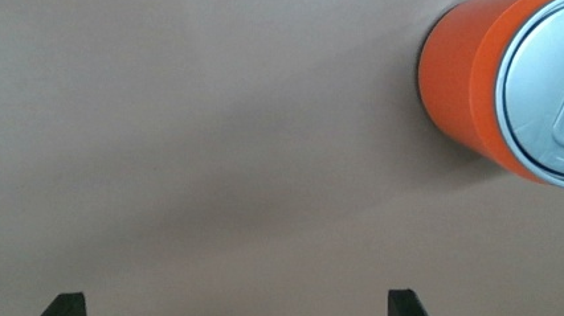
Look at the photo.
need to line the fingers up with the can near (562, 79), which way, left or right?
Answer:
right
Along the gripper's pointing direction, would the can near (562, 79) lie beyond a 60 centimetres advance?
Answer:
No
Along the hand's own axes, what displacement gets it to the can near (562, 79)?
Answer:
Right 24.5 centimetres / up 5.7 centimetres / forward 25.0 centimetres
